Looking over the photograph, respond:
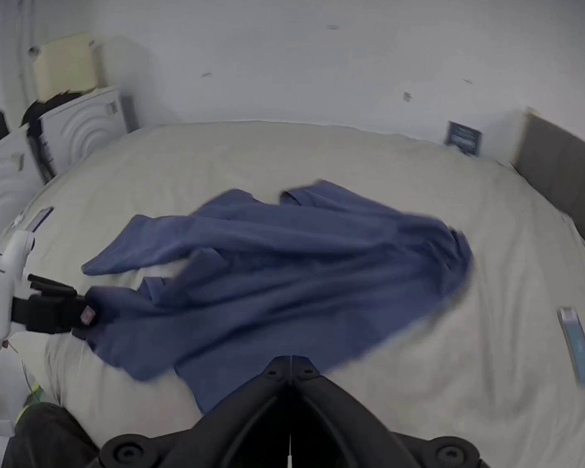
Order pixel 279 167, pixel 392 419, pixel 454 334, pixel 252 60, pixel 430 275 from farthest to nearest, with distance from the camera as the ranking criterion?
1. pixel 252 60
2. pixel 279 167
3. pixel 430 275
4. pixel 454 334
5. pixel 392 419

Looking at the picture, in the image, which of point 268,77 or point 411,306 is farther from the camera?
point 268,77

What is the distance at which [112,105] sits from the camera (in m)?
0.970

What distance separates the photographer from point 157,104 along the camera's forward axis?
1.213 meters

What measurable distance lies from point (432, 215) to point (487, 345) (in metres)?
0.277

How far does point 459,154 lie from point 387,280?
94.0cm

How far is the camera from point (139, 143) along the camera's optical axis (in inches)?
30.85

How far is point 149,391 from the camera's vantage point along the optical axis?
6.77 inches

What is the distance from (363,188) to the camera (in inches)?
18.93

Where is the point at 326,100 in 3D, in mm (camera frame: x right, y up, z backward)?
(156, 623, -983)

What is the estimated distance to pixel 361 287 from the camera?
270 millimetres

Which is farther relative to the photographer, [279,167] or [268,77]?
[268,77]

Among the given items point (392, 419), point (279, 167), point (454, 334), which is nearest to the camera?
point (392, 419)

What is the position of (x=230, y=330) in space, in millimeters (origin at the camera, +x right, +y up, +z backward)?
(-65, -99, -224)

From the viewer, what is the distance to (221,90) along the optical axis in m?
1.082

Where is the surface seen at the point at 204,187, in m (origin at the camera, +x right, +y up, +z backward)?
(-0.181, 0.101, -0.465)

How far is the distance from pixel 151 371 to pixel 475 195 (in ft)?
2.563

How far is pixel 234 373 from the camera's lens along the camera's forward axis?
7.60 inches

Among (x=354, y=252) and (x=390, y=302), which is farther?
(x=354, y=252)

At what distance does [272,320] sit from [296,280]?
55 mm

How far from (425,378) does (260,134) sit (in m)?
0.803

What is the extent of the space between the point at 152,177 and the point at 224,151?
0.689 feet

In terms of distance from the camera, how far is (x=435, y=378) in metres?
0.192
